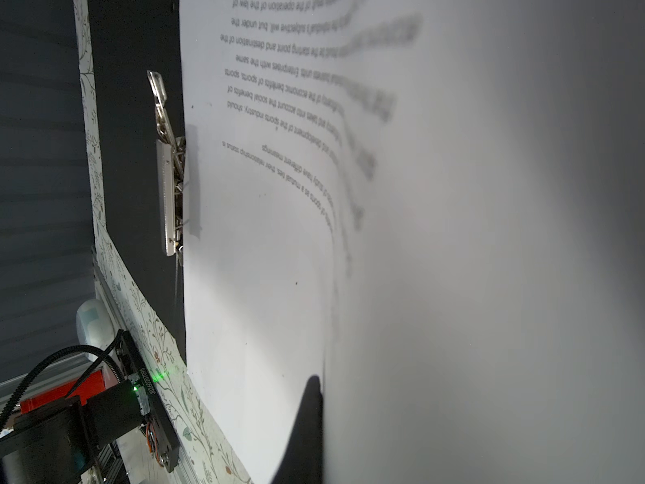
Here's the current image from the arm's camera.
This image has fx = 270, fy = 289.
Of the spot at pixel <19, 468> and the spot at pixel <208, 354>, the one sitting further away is the spot at pixel <19, 468>.
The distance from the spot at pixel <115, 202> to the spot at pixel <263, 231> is 30.7 centimeters.
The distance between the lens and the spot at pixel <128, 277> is 37.7 centimeters.
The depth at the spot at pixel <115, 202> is 34.2 centimeters.
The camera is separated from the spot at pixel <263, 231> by 14.0 centimeters.
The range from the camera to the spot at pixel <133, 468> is 62.8 centimeters.
